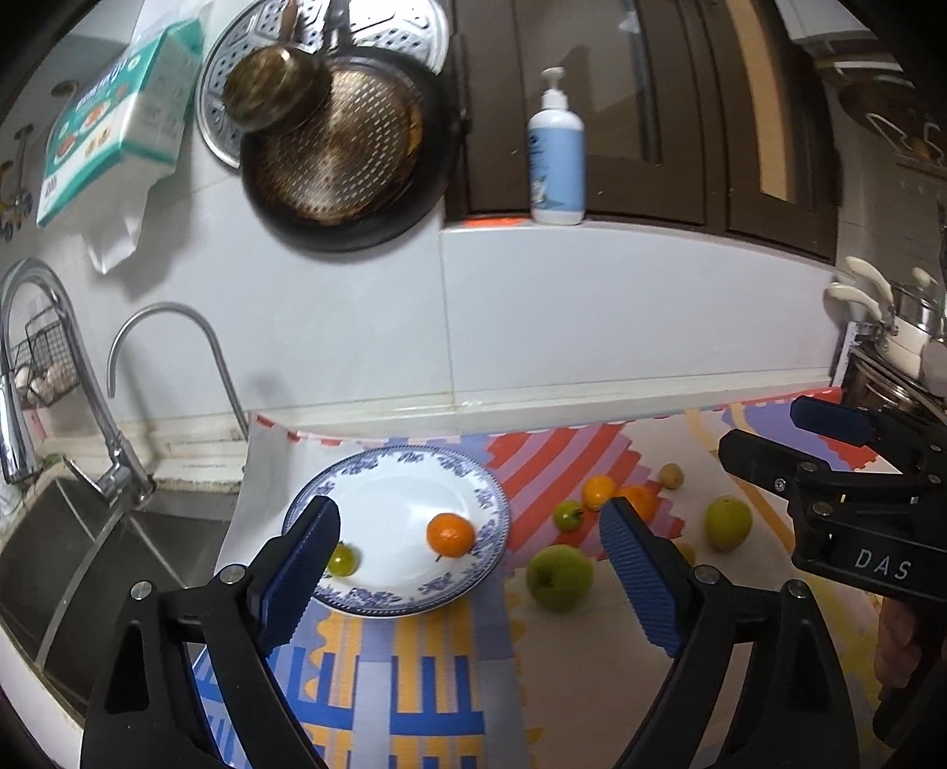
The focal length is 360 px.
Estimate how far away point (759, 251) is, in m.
0.35
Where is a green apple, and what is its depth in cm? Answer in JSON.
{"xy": [560, 572], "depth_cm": 23.2}
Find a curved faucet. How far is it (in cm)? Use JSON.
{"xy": [179, 308], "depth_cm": 24.4}
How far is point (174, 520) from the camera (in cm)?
34.8
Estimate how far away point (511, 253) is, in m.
0.36
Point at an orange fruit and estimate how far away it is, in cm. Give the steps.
Pixel: (451, 535)
Opposite edges: (426, 535), (475, 535)
Span in pixels = 475 - 426 = 49 px
Real span ~ 4.1 cm
Depth = focal length * real span / span in pixels = 360 * 4.1 / 49 = 30.1 cm
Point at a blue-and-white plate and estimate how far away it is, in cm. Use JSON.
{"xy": [389, 492], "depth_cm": 37.4}
